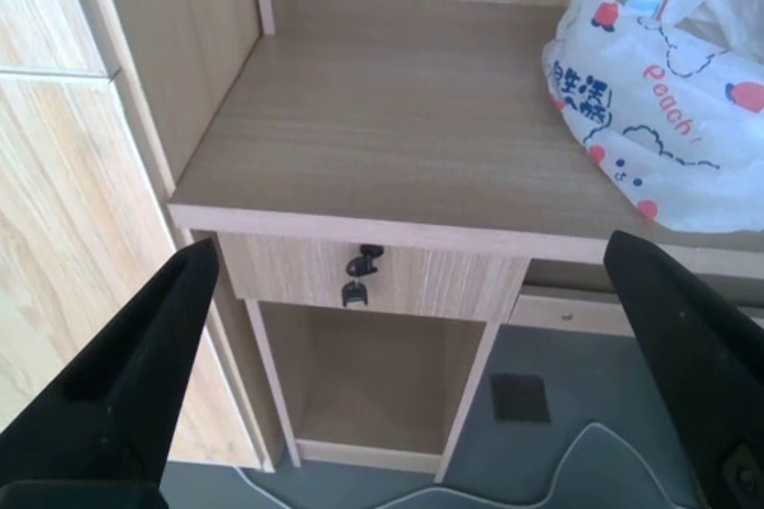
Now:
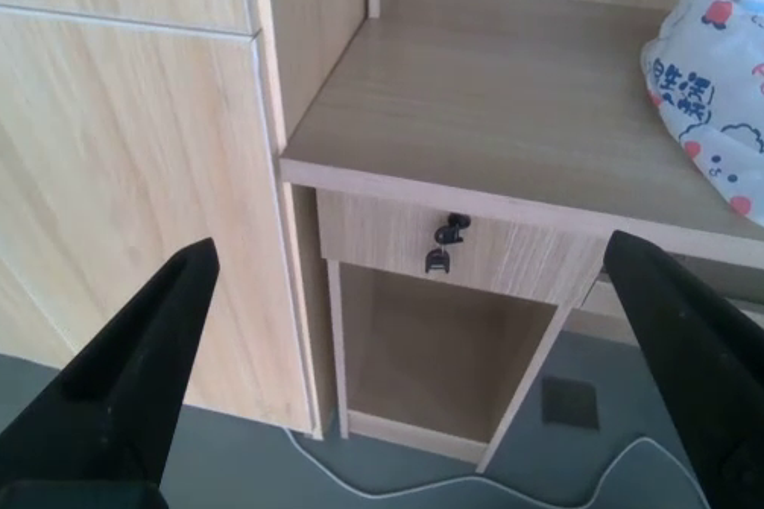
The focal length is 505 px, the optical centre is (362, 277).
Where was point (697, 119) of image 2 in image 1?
[599, 122]
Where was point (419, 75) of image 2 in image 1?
[319, 94]
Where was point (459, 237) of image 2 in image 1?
[373, 268]
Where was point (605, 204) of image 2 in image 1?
[516, 221]
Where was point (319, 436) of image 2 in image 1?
[270, 469]
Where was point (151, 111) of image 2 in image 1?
[12, 165]
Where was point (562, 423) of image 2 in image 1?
[514, 420]
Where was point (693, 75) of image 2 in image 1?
[590, 78]
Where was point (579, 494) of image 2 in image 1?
[538, 489]
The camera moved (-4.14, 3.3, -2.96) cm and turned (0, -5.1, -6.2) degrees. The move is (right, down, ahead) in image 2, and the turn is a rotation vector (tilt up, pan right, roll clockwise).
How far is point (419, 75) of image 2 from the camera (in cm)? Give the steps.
Same point in image 1: (319, 94)
Lens distortion: small
Corrected for the turn = (319, 94) rotated by (0, 5.1, 6.2) degrees = (384, 93)
Parallax in x = 384 - 419 = -35 px
Pixels from centre = 384 - 362 = 22 px
Depth = (focal length * move right - pixels from centre * move ahead) / parallax = (505 * (-4.14) - 22 * (-2.96)) / (-35) = (-2090.7 - (-65.12)) / (-35) = -2025.58 / (-35) = 57.9 cm
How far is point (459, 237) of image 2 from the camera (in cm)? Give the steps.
Same point in image 1: (373, 268)
Lens distortion: small
Corrected for the turn = (373, 268) rotated by (0, 5.1, 6.2) degrees = (419, 272)
Parallax in x = 419 - 459 = -40 px
Pixels from centre = 419 - 362 = 57 px
Depth = (focal length * move right - pixels from centre * move ahead) / parallax = (505 * (-4.14) - 57 * (-2.96)) / (-40) = (-2090.7 - (-168.72)) / (-40) = -1921.98 / (-40) = 48.0 cm
